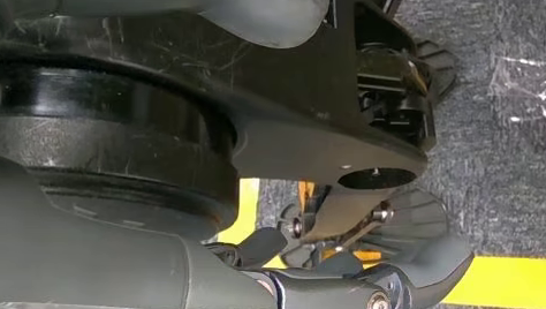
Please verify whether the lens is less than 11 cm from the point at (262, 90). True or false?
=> false
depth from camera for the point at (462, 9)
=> 80.1 cm
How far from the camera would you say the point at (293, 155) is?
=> 26.5 cm
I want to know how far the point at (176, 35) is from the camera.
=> 18.7 cm
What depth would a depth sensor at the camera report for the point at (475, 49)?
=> 76.8 cm
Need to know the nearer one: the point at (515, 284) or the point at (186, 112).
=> the point at (186, 112)
